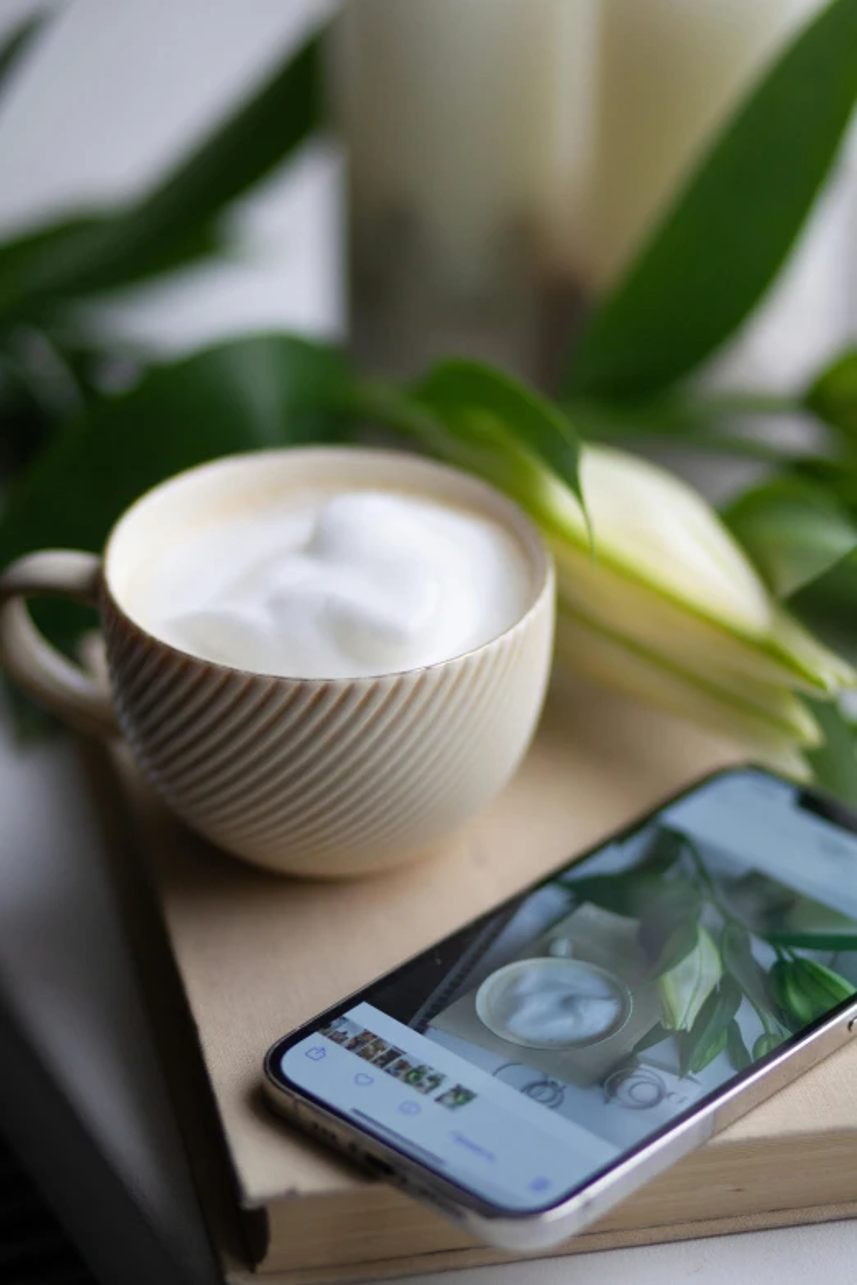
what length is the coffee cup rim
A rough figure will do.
95 millimetres
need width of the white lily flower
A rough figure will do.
43 millimetres
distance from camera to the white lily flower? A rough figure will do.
518 millimetres
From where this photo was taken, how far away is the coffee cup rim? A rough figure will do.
520 millimetres
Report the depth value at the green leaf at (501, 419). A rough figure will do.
541 millimetres
